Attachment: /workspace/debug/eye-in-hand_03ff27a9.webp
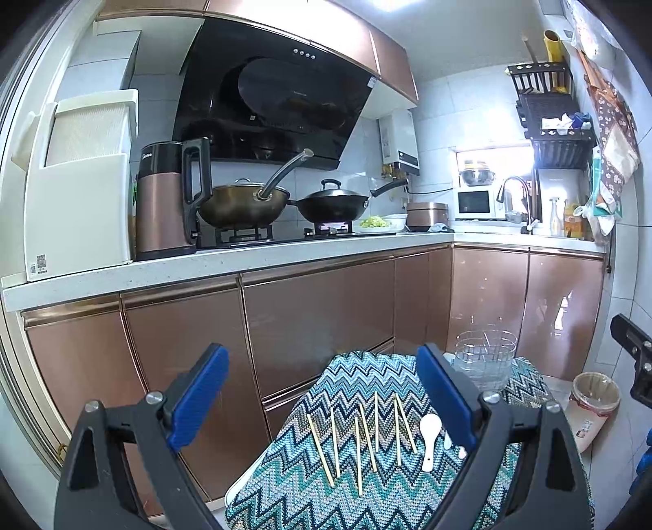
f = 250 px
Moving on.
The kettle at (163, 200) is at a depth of 42.6 centimetres.
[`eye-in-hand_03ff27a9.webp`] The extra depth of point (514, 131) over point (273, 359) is 59.3 centimetres.
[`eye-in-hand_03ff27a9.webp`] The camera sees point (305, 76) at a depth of 77.0 centimetres.
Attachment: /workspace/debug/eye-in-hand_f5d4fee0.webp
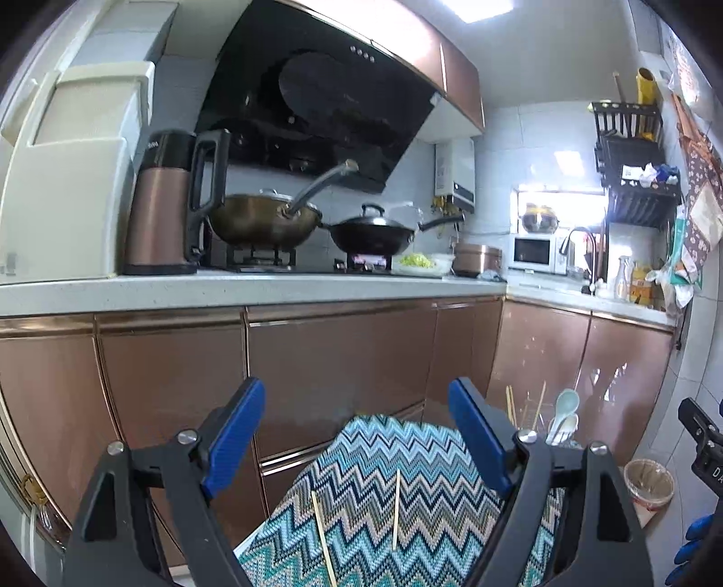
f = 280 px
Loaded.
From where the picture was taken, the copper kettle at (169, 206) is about 35.7 centimetres away.
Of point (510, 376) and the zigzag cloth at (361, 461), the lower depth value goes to the zigzag cloth at (361, 461).
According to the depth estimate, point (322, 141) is 91.3 centimetres from the camera.
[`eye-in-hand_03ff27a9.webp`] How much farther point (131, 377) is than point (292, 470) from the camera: 5.2 centimetres.
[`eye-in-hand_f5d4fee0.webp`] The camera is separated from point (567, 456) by 6.3 centimetres.
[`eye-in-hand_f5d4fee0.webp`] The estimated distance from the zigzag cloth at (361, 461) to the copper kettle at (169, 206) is 57.6 centimetres.
